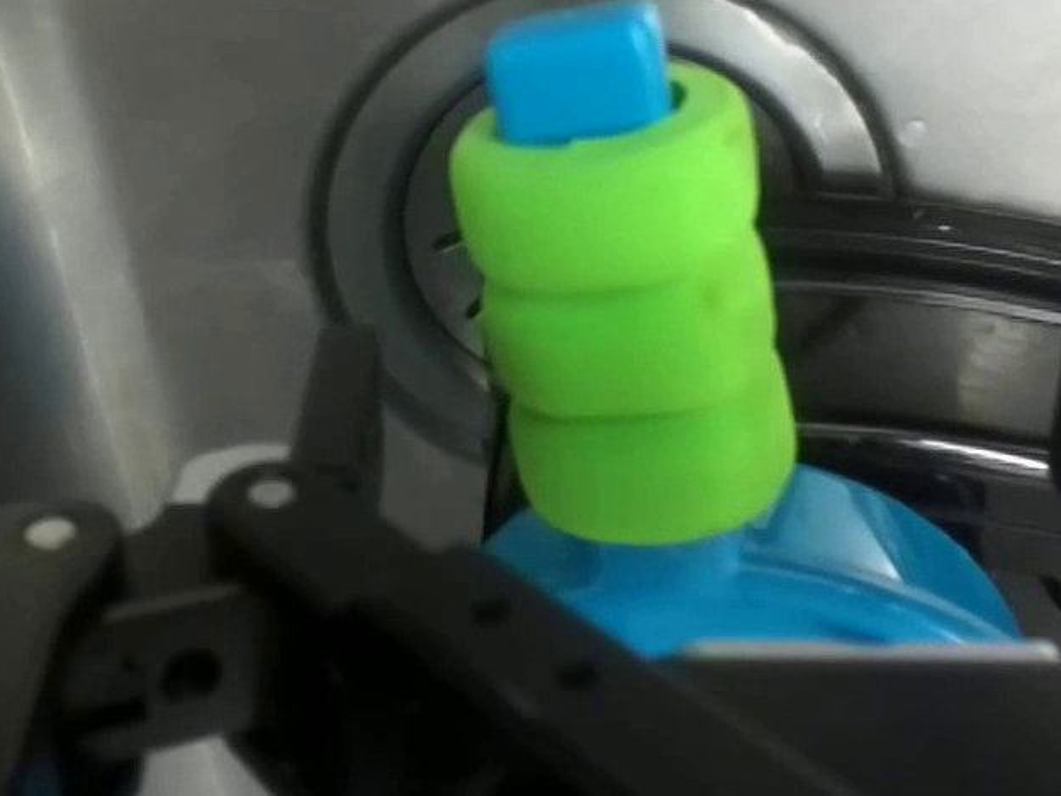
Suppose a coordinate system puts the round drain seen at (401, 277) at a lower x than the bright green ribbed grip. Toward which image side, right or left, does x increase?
Right.
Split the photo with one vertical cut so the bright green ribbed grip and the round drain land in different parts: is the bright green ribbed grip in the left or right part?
Right.
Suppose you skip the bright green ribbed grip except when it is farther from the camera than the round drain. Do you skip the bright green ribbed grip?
Yes.
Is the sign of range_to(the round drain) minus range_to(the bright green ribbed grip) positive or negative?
Positive.
